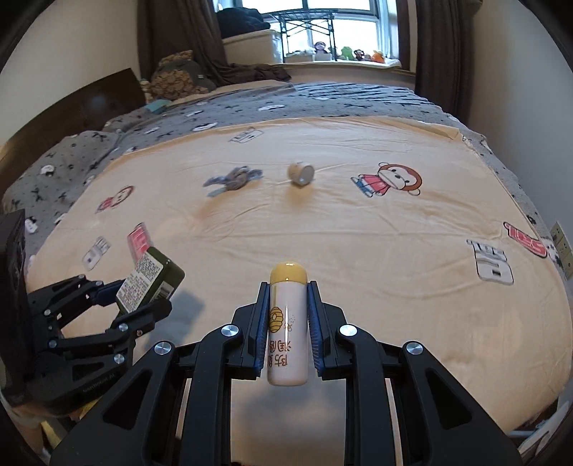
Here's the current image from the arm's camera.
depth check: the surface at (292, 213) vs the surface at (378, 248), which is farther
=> The surface at (292, 213).
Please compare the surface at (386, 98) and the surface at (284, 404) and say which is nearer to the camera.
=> The surface at (284, 404).
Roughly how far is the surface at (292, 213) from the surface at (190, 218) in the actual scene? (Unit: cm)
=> 15.1 centimeters.
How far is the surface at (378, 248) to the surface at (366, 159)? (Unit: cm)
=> 20.4 centimeters.
